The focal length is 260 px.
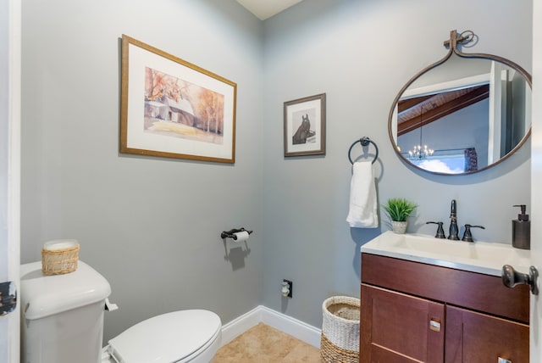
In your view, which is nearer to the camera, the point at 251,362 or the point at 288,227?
the point at 251,362

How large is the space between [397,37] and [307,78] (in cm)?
63

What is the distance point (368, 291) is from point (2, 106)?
140 centimetres

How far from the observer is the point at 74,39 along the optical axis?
47.1 inches

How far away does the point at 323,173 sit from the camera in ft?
6.16

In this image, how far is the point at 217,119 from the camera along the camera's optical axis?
1805 millimetres

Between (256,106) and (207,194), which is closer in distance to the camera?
(207,194)

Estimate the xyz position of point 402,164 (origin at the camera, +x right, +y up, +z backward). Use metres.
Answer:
(0.80, 0.11, -1.57)

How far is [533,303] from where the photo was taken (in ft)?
2.32

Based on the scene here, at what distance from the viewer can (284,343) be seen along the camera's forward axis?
189 centimetres

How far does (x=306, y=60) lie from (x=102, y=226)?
1725 mm

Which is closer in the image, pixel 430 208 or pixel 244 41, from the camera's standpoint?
pixel 430 208

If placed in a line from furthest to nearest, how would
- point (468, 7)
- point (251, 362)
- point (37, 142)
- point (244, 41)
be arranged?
point (244, 41)
point (251, 362)
point (468, 7)
point (37, 142)

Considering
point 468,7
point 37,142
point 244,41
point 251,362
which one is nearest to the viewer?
point 37,142

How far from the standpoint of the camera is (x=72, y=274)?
2.98ft

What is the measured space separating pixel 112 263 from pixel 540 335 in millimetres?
1618

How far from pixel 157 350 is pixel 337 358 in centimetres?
99

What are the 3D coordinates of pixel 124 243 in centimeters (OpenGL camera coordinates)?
(-78, -33, -137)

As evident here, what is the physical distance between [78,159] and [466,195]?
1973 millimetres

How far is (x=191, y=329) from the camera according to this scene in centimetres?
120

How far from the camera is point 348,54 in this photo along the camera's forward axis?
5.80ft

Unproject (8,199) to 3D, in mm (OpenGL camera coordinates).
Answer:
(-544, -38, -536)

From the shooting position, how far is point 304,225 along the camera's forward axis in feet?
6.45
